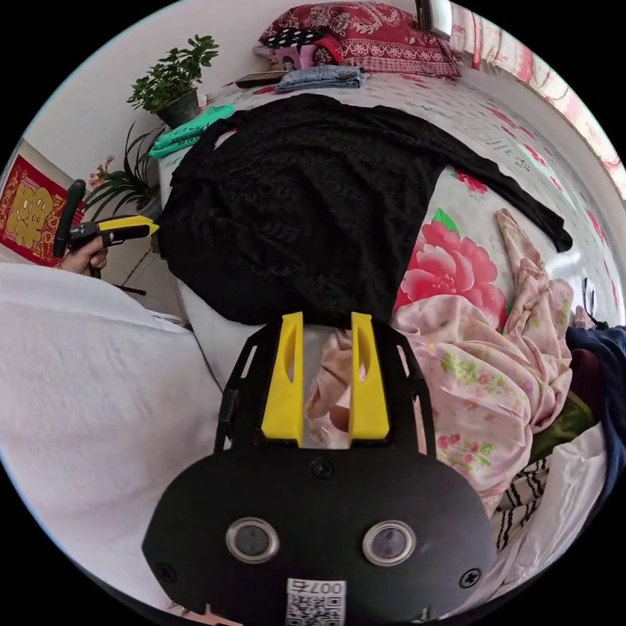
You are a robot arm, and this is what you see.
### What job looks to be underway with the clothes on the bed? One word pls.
Folding

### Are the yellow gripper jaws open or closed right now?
The gripper is open.

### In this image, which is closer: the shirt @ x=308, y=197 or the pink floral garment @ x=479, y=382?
The pink floral garment.

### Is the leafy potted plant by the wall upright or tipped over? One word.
Upright

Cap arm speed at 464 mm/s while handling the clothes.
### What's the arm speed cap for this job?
464 mm/s

